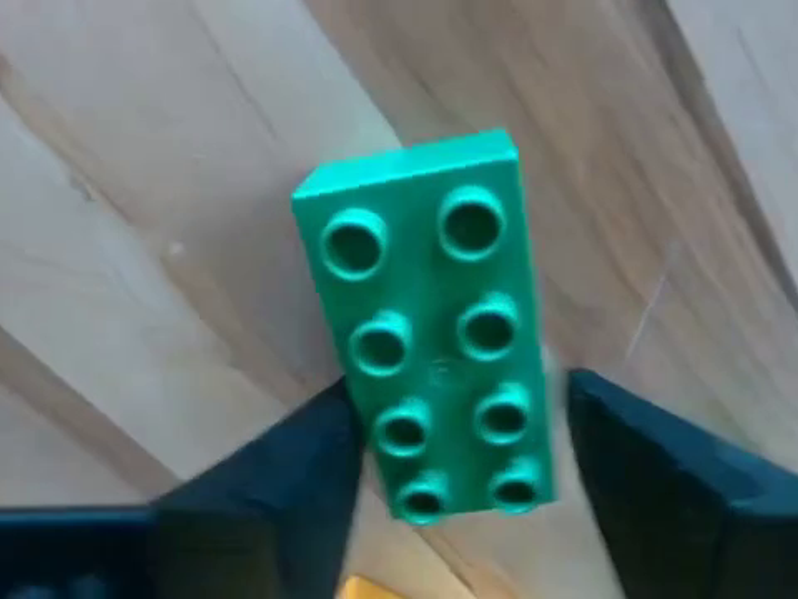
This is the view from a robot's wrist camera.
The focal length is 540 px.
Estimate depth: the green brick near <409, 217>. Answer in inches. Just the number.
=> 2.9
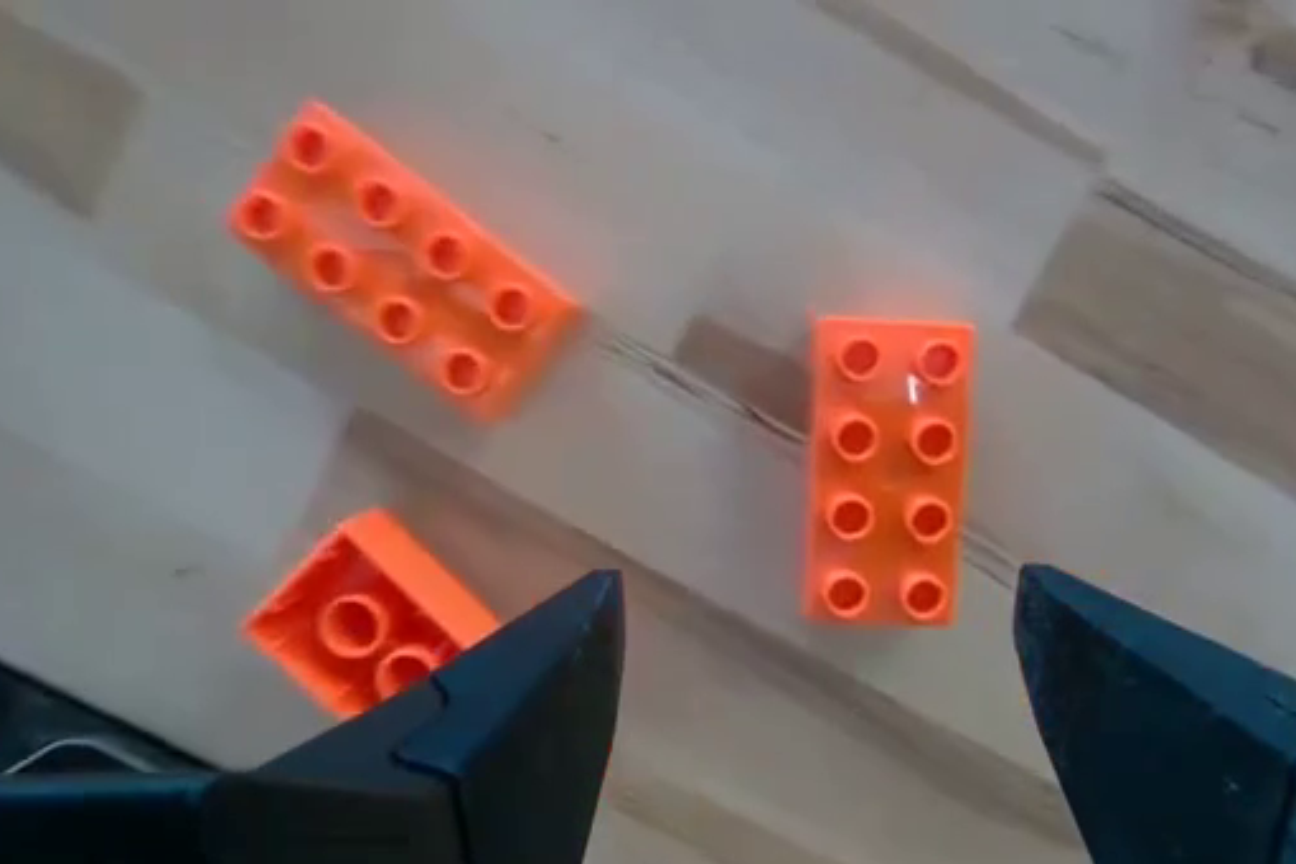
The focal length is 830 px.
Estimate depth: the orange block near <341, 217>. Answer in inches. Just the number.
=> 6.2
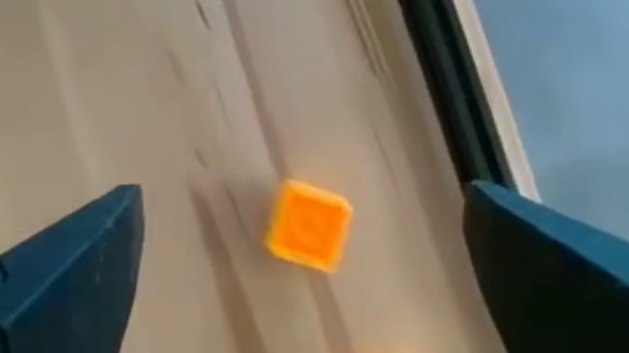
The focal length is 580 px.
Estimate depth: the small orange block near <312, 212>. Answer in inches. Just the number.
=> 10.7
